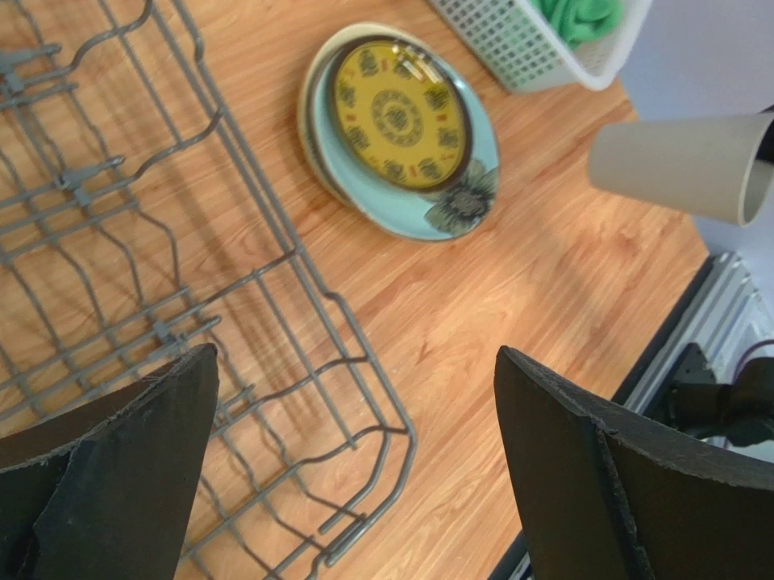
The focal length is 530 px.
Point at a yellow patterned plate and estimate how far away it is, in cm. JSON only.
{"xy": [400, 113], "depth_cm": 47.7}
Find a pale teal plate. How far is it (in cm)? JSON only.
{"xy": [435, 216], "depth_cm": 47.5}
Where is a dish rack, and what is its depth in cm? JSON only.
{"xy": [48, 256], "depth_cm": 34.3}
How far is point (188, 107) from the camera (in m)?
0.41
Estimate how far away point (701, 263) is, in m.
0.75
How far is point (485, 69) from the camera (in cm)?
58.0
